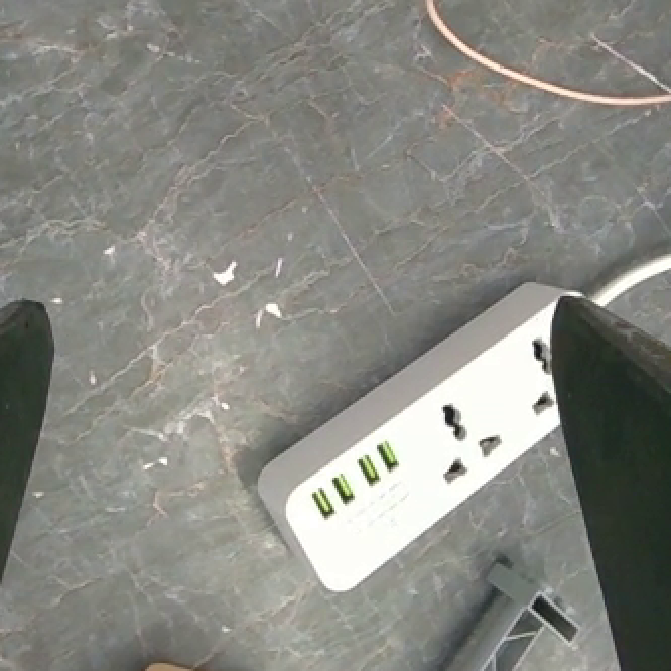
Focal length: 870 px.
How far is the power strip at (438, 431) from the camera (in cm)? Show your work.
Physical size ≈ 5.7 cm
Edges: (397, 372), (478, 488)
Size in the image = √((478 - 397)² + (488 - 372)²) = 141 px
Distance = focal length × physical size / size in the image = 870 × 5.7 / 141 = 35.2 cm
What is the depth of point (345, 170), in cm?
36.5
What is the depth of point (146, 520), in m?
0.34
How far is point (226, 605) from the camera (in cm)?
34.8
